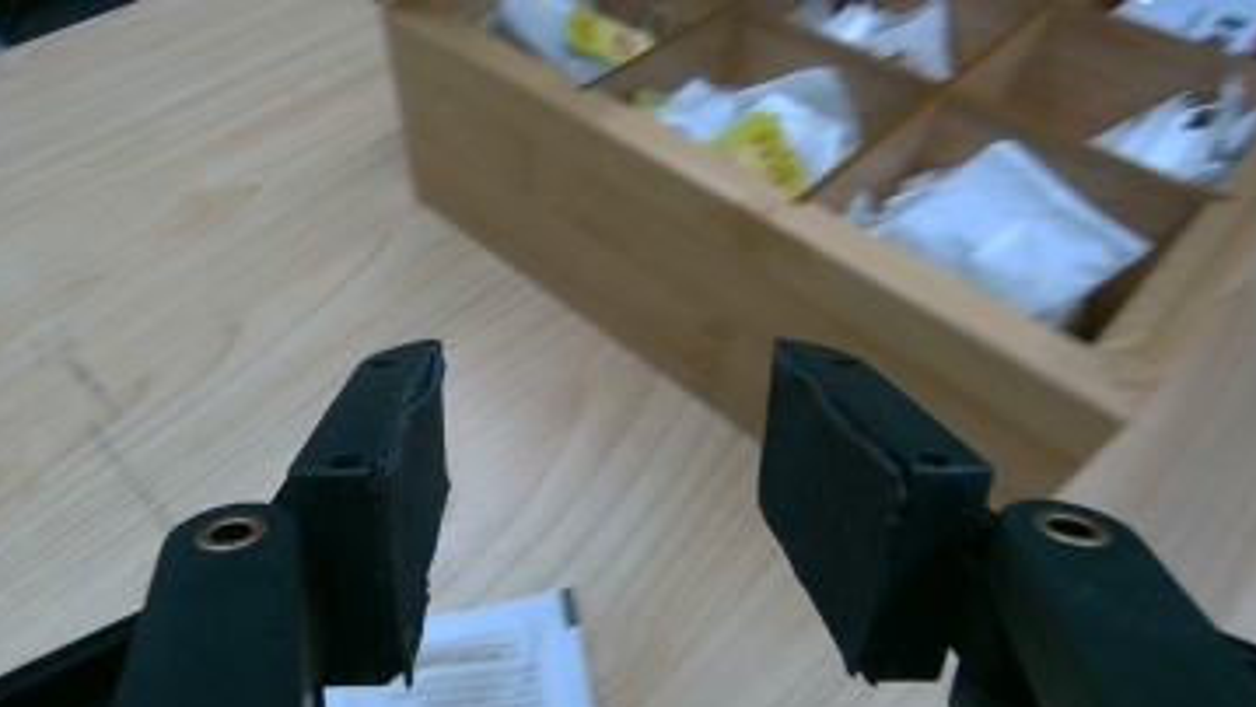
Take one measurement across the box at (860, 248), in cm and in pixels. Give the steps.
True size ≈ 20.5 cm
Edge pixels: (488, 248), (1243, 248)
Size in the image = 1243 - 488 = 755 px
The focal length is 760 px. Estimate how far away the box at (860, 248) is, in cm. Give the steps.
Distance = focal length × true size / size in the image = 760 × 20.5 / 755 = 20.6 cm
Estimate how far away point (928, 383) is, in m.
0.167
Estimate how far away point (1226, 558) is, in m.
0.203
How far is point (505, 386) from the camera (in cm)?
23.8
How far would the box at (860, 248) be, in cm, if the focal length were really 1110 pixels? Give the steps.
Distance = focal length × true size / size in the image = 1110 × 20.5 / 755 = 30.1 cm
